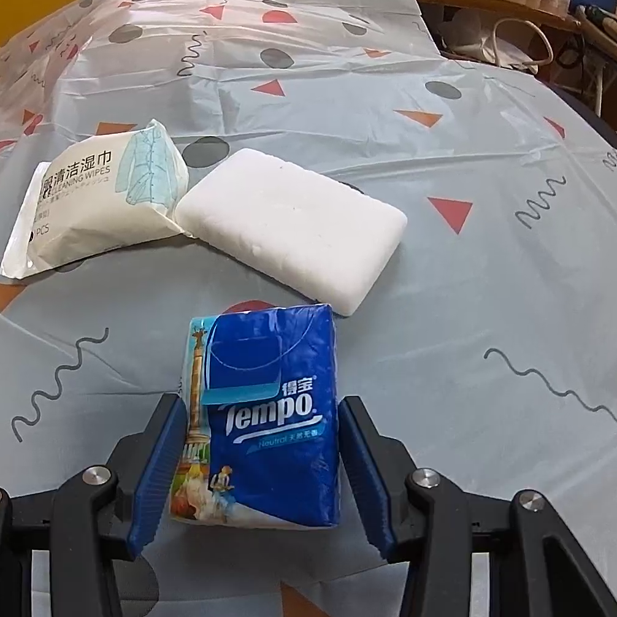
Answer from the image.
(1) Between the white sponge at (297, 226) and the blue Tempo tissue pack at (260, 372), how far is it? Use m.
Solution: Roughly 0.072 m.
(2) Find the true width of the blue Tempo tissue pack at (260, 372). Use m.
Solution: Approximately 0.046 m.
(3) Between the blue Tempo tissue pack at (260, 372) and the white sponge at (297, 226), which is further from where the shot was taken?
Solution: Probably the white sponge.
